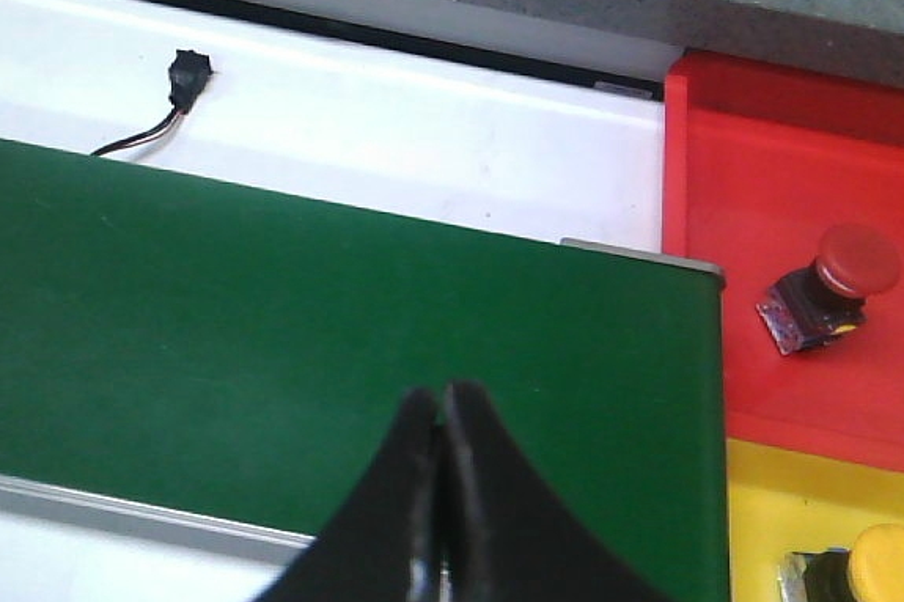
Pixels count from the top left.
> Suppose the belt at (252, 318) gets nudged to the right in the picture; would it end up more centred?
Yes
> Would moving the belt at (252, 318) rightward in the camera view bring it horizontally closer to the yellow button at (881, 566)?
Yes
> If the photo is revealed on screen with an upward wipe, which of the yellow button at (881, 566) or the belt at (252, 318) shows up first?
The yellow button
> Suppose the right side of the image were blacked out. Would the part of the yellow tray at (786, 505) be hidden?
Yes
